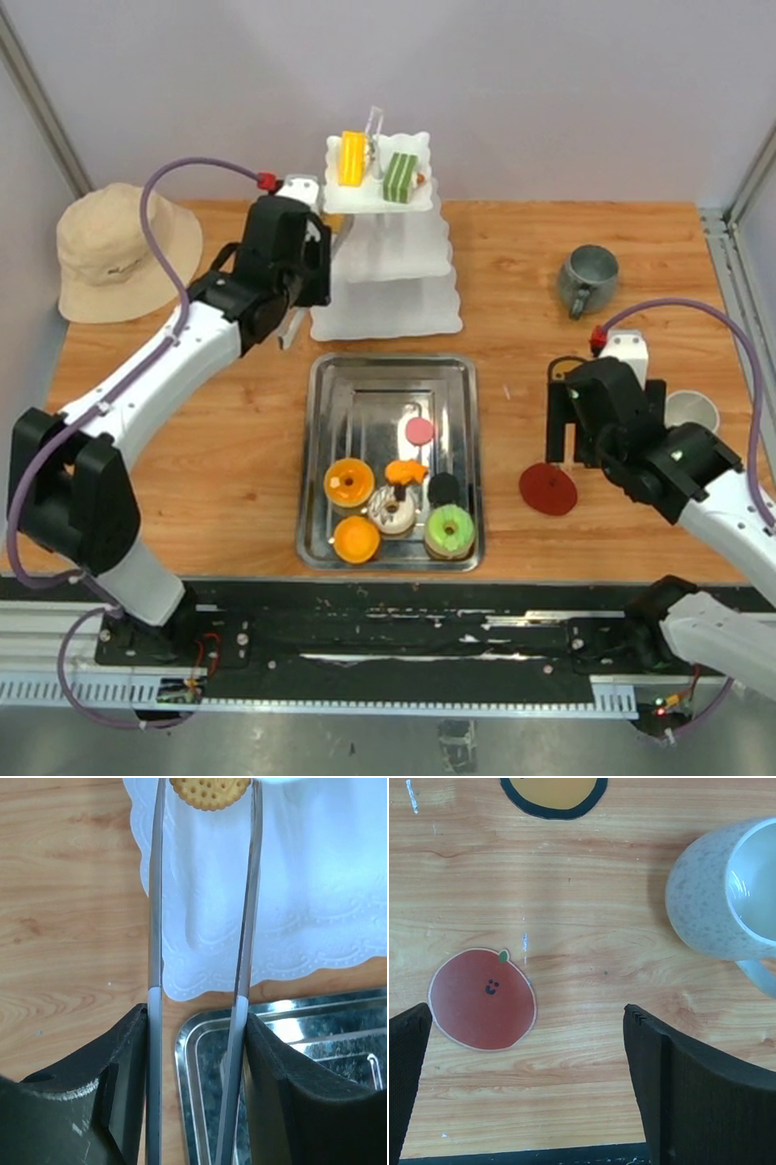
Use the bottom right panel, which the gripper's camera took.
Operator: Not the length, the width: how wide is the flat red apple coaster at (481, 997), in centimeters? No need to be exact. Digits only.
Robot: 8
